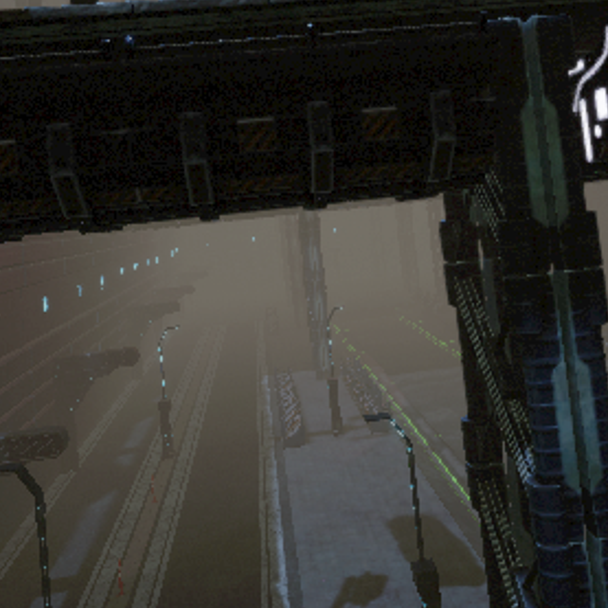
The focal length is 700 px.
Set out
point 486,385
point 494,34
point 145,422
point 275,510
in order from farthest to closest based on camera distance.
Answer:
point 145,422
point 275,510
point 486,385
point 494,34

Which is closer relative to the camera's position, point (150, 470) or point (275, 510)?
point (275, 510)

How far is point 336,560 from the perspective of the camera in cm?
2212

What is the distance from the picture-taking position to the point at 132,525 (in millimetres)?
26465

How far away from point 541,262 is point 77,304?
33.0 metres

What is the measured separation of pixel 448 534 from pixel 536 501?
15192 mm

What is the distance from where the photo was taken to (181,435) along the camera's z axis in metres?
36.1

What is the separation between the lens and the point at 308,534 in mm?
24016

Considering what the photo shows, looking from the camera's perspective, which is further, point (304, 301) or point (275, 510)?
point (304, 301)

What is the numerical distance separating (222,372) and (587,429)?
139ft

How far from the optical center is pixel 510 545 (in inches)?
412

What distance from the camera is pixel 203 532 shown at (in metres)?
25.2

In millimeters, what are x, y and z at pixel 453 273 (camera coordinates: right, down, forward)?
(2262, -535, 10615)

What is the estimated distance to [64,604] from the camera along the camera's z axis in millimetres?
21683

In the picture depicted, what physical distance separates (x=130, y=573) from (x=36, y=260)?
13731 mm

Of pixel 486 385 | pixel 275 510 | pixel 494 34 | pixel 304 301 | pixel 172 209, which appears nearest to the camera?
pixel 494 34

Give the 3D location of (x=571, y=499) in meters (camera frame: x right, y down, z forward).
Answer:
(3.03, 2.10, 8.39)

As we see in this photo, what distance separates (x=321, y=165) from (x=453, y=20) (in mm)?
2441

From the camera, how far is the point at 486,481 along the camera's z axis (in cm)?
1098

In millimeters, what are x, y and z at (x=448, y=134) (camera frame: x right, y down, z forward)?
(1566, -1843, 7297)

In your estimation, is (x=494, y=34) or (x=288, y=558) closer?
(x=494, y=34)

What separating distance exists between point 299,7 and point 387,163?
2.00 m

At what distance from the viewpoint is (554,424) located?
8281 millimetres
